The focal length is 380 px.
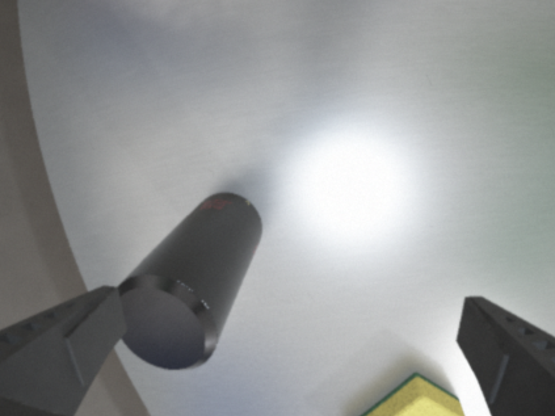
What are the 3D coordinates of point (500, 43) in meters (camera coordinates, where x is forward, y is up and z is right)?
(0.215, 0.118, 0.151)

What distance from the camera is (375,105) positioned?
0.24m

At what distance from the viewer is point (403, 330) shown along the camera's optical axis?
29.2 centimetres

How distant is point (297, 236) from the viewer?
27.9cm

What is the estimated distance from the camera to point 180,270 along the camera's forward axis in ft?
0.52

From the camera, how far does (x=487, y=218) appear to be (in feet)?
0.83

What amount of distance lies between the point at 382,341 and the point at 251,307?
0.377ft

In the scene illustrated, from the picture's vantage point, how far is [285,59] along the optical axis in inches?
9.49

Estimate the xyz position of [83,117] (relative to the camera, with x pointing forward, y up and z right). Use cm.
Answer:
(27.1, 7.3, -15.6)

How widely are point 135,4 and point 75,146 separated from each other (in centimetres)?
12.1

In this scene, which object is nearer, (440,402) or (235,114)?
(235,114)

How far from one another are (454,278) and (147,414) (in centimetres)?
73.2

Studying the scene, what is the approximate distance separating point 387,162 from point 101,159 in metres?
0.22

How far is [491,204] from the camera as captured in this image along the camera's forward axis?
0.25 meters

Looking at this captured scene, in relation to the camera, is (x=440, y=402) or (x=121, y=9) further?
(x=440, y=402)

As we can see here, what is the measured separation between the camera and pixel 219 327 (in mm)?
162
